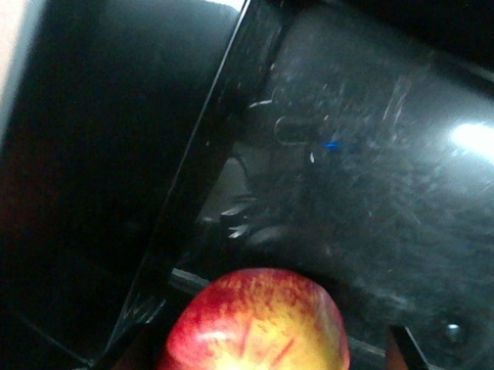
[request] how far the apple at (253, 365) from gripper fingers
[reply] about 1.4 in
